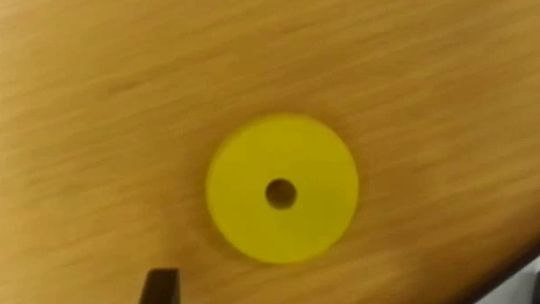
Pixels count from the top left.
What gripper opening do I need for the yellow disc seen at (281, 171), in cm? 3.6 cm
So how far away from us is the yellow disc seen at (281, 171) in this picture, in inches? 6.1 in
